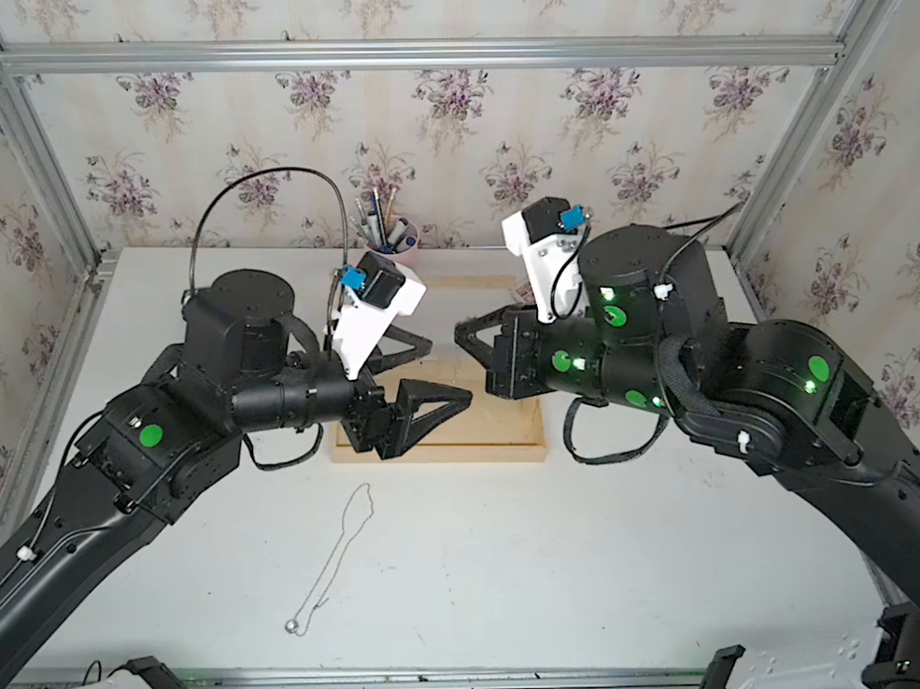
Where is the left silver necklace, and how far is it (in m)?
(358, 509), 0.923 m
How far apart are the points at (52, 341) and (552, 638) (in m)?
0.90
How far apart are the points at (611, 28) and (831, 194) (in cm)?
42.6
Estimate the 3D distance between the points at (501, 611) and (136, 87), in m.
0.89
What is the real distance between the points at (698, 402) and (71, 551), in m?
0.38
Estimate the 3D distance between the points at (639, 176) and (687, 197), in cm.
10.6
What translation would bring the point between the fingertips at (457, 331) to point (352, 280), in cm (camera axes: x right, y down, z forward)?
-8.5, -4.0, -9.4
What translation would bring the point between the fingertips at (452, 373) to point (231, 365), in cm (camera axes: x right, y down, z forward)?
-15.9, -1.7, -13.3
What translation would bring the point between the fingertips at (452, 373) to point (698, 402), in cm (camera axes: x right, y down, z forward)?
12.8, 0.1, -19.0
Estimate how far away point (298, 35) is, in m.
0.97
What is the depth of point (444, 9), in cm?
95.4
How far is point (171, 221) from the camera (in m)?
1.21
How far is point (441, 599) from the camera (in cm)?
85.1
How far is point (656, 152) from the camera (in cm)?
113.6
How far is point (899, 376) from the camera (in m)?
0.91
